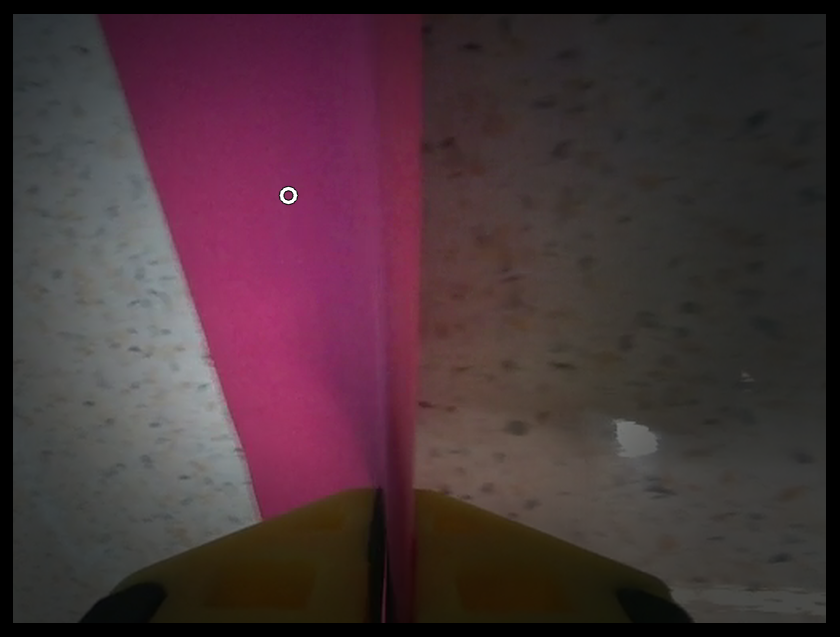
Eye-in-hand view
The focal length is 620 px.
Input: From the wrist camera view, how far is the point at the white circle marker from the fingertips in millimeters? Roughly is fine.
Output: 57
